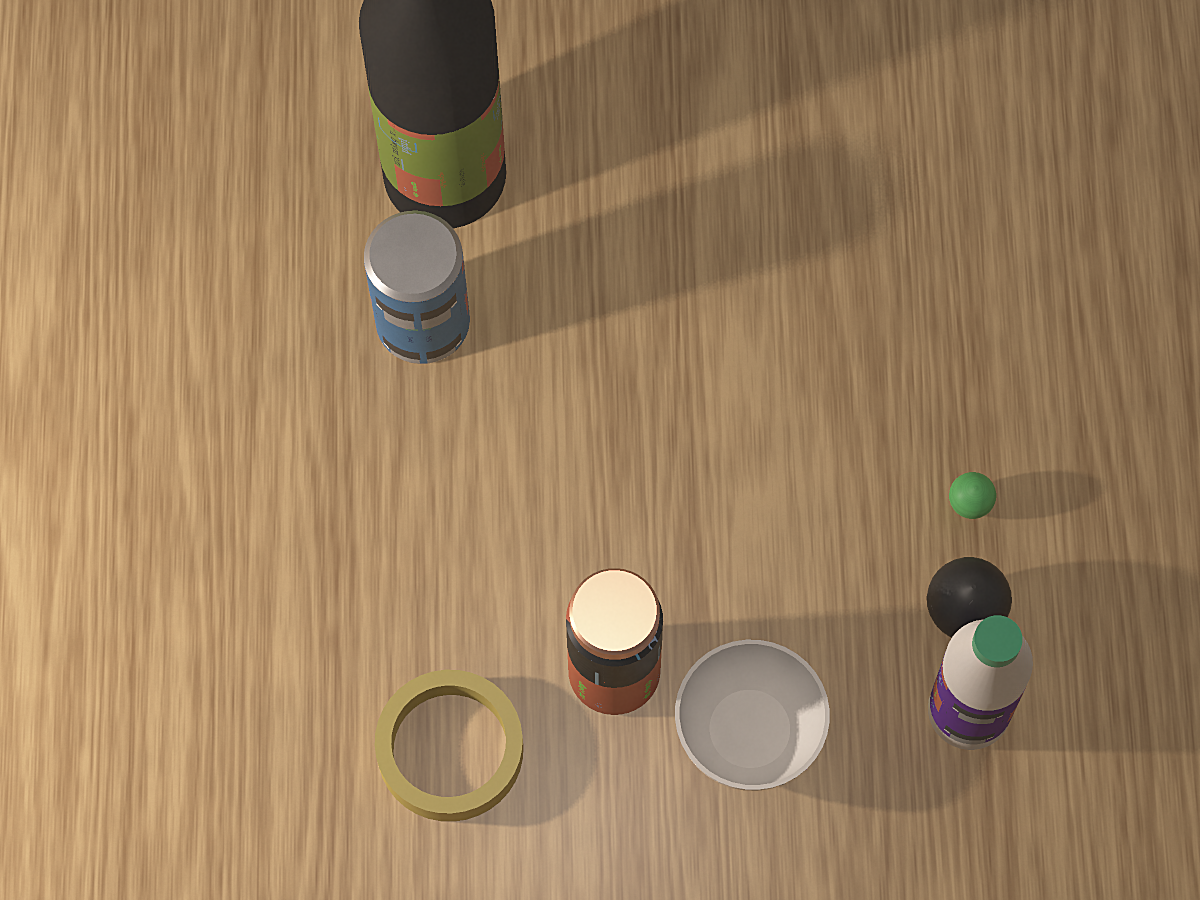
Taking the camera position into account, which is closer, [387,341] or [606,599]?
[606,599]

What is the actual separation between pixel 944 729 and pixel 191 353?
0.584 metres

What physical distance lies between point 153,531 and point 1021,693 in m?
0.602

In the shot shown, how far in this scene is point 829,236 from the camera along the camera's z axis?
224.2cm

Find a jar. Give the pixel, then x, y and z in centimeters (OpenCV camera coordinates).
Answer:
(614, 641), at (0.9, 12.0, 199.2)

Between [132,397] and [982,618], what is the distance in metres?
0.607

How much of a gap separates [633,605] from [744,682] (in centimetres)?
15.7

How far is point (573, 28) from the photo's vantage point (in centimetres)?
229.8

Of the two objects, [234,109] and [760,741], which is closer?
[760,741]

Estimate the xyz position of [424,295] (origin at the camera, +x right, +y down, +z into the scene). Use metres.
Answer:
(-0.116, -0.102, 2.098)

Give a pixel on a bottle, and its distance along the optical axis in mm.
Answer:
(980, 683), 1993 mm

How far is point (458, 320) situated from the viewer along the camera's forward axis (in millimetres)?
2169

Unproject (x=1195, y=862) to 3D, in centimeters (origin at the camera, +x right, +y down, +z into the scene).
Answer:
(39.3, 27.2, 209.0)

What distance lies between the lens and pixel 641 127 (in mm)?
2272

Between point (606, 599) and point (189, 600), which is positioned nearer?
point (606, 599)

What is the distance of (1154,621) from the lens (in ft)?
7.041

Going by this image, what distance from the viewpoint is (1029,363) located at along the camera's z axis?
2.209 meters

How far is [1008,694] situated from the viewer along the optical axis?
2.002 meters

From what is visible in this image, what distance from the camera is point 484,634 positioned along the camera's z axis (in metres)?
2.145
